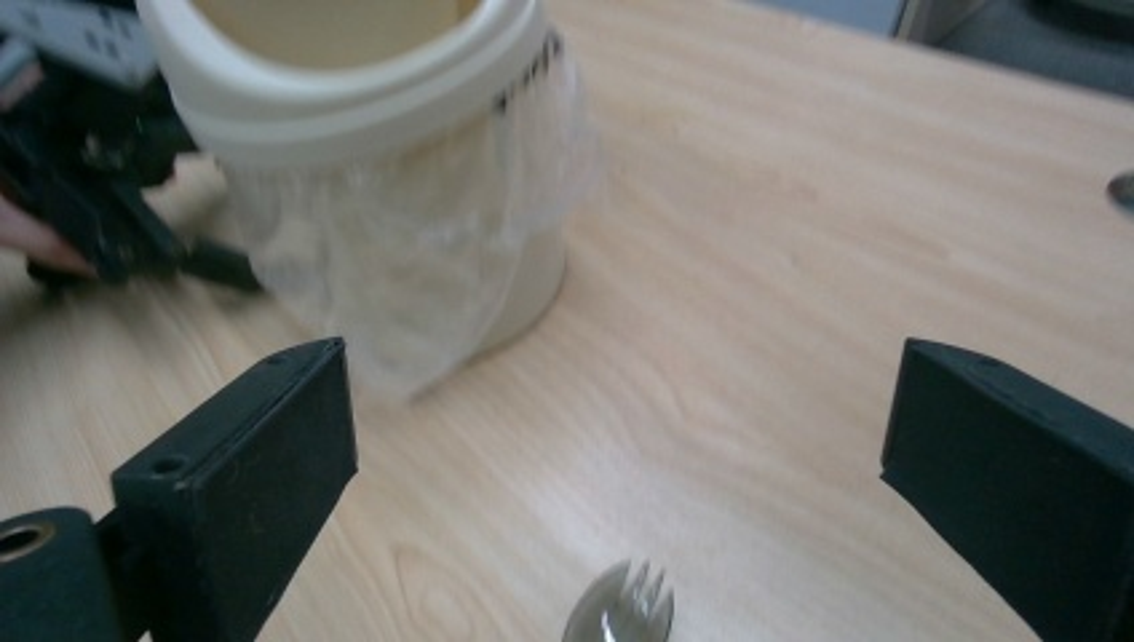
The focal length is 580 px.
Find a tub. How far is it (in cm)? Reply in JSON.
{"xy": [405, 201], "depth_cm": 19.9}
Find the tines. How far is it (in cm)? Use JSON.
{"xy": [640, 589], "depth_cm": 20.7}
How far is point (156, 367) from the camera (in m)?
0.302
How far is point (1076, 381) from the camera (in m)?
0.239
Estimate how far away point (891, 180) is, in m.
0.329
